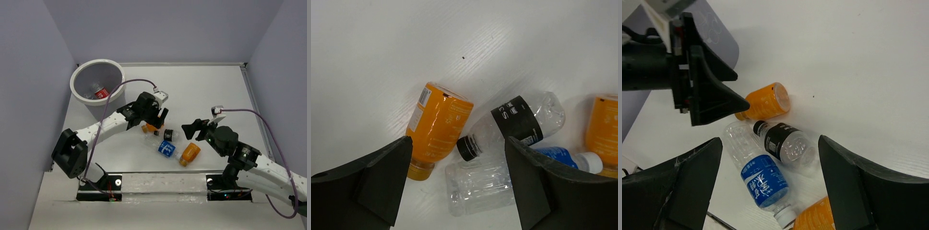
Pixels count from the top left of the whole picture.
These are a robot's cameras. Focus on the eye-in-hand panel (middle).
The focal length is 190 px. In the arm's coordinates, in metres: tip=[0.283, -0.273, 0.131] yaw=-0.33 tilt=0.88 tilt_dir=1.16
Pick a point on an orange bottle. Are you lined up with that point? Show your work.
Orange bottle: pixel (438, 123)
Spot straight below the gripper: (455, 131)
Offset right in the image ≈ -0.019 m
Offset up in the image ≈ 0.010 m
Image right, in the arm's axes = (cos(yaw), sin(yaw)) = (cos(-0.33), sin(-0.33)) = (0.946, -0.324)
Image up, in the arm's axes = (-sin(yaw), cos(yaw)) = (0.324, 0.946)
Move = offset right × image right + offset up × image up = -0.019 × (0.946, -0.324) + 0.010 × (0.324, 0.946) = (-0.015, 0.016) m
Target = tip + move = (0.283, -0.273) + (-0.015, 0.016) = (0.268, -0.257) m
Distance to move = √((-0.015)² + 0.016²) = 0.022 m
Lined up (within 0.02 m)? 0.022 ≥ 0.02, so no
